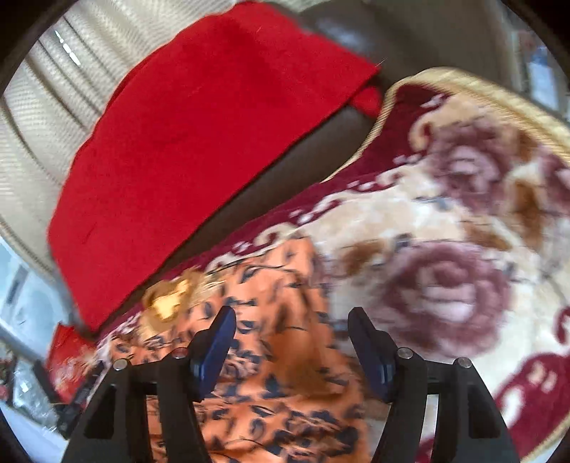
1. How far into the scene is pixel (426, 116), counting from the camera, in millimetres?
213 mm
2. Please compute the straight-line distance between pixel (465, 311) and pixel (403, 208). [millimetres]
146 mm
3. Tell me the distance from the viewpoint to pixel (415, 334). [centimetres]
14.7 cm
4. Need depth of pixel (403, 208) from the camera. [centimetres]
24.0 cm
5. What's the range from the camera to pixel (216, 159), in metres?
0.389 m
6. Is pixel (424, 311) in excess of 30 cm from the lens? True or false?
false
